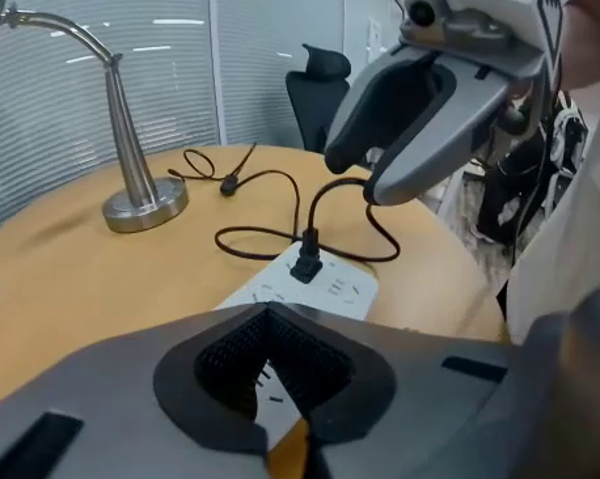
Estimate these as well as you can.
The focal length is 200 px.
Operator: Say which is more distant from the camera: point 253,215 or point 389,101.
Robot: Point 253,215
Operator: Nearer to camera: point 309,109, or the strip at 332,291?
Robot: The strip at 332,291
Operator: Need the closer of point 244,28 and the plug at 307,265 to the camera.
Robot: The plug at 307,265
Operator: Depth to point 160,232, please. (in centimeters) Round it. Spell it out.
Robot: Twenty-four centimetres
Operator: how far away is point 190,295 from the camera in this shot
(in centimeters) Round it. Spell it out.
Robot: Seventeen centimetres
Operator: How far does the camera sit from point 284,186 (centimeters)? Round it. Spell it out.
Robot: Thirty-seven centimetres
